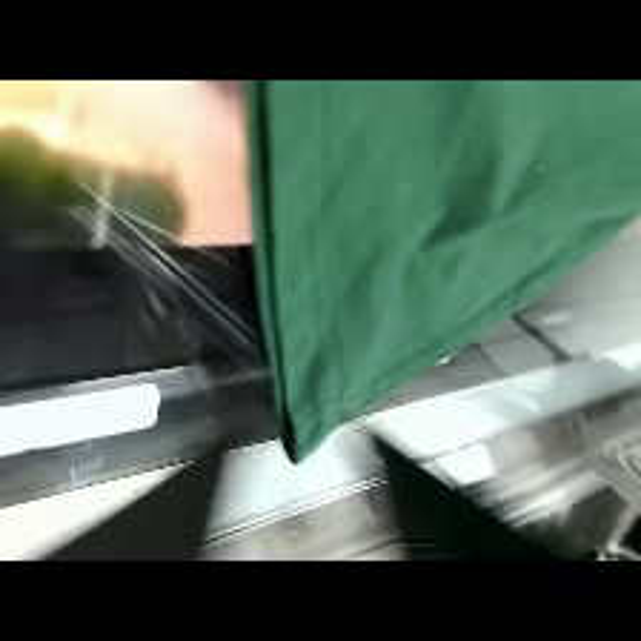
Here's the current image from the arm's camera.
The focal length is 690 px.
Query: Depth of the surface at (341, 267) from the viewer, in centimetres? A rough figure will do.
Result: 26 centimetres
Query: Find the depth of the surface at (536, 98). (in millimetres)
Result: 278 millimetres
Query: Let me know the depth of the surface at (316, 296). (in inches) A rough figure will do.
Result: 10 inches
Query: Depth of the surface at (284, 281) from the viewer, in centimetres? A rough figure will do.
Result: 24 centimetres
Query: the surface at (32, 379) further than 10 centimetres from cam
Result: Yes
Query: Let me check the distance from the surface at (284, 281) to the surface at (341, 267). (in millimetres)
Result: 27 millimetres
